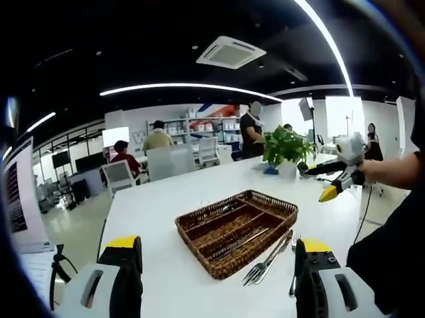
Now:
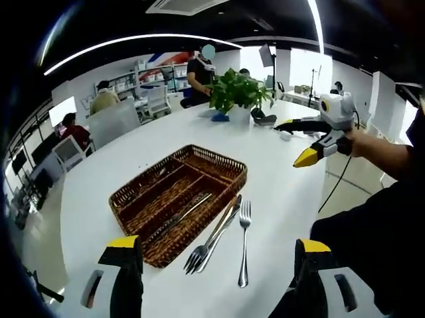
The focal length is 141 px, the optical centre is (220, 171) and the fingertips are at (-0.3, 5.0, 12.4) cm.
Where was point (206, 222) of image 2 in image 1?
[265, 247]
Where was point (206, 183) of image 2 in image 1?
[264, 220]
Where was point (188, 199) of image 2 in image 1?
[250, 230]
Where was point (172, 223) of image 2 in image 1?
[235, 246]
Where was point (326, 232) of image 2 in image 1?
[356, 257]
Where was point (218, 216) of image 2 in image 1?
[274, 244]
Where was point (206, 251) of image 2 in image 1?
[265, 268]
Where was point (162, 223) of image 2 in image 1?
[225, 245]
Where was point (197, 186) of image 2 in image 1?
[257, 221]
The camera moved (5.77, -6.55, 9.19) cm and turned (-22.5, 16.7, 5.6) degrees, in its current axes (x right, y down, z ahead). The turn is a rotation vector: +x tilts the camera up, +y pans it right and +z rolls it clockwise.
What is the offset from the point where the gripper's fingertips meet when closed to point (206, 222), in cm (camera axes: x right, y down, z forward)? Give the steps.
Same point in image 1: (265, 247)
Lens distortion: too large to triangulate
Depth by eye ≈ 29.9 cm
Right of the camera ≈ -3.0 cm
Down from the camera ≈ 11.5 cm
From the fingertips = (right, down, depth) − fingertips = (-3.0, 11.5, 29.9) − (-0.3, 5.0, 12.4) = (-2.7, 6.5, 17.5) cm
Between the fingers? no
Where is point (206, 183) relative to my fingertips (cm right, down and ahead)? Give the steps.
Same point in image 1: (264, 220)
Lens distortion: too large to triangulate
Depth by eye ≈ 38.2 cm
Right of the camera ≈ -3.9 cm
Down from the camera ≈ 3.4 cm
From the fingertips = (right, down, depth) − fingertips = (-3.9, 3.4, 38.2) − (-0.3, 5.0, 12.4) = (-3.6, -1.6, 25.8) cm
Between the fingers? no
